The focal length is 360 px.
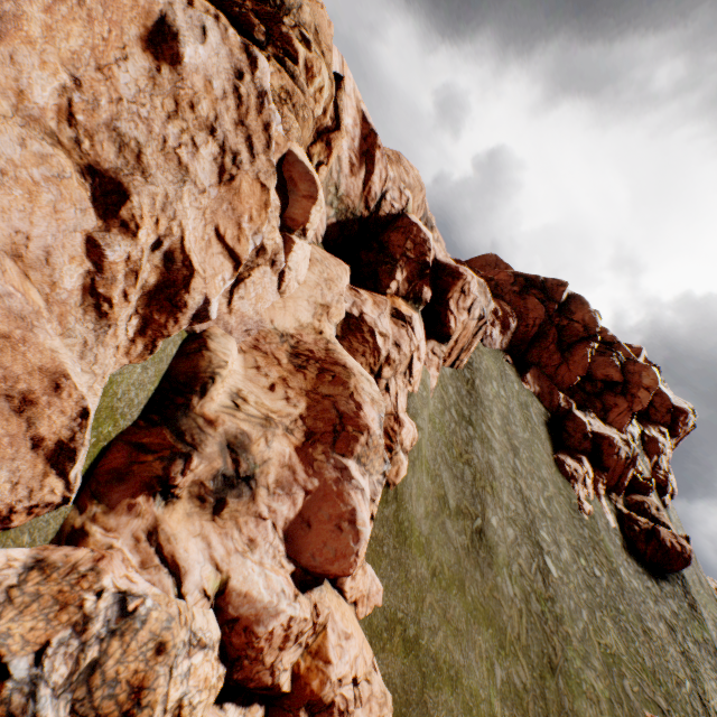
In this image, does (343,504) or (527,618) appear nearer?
(343,504)

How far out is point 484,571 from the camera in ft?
63.2

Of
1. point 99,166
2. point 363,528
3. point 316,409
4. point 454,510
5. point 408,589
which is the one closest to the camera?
point 99,166

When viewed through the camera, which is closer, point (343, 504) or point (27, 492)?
point (27, 492)

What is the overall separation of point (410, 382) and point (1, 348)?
15948mm

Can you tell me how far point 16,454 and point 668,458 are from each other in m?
78.6

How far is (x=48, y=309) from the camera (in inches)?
205

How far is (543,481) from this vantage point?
31.3 metres

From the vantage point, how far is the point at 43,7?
4.25 meters

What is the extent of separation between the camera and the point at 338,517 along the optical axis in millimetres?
9125

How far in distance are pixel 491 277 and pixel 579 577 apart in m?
30.7

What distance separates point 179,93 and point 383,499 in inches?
555

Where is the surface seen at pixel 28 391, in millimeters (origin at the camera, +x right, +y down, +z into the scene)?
(-4738, 475, 5148)

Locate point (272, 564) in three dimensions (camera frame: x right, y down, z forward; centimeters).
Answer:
(-193, 464, 809)

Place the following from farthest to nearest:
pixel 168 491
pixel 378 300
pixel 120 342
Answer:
pixel 378 300, pixel 168 491, pixel 120 342

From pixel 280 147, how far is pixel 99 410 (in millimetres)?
8966

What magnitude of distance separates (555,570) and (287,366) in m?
25.5

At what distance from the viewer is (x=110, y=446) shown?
6.94 m

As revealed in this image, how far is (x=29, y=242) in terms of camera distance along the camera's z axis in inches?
189

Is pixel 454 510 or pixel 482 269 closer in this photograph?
pixel 454 510

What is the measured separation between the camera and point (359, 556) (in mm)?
8922

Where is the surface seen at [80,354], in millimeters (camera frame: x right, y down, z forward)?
(-4529, -64, 5832)

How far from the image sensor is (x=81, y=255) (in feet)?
17.4
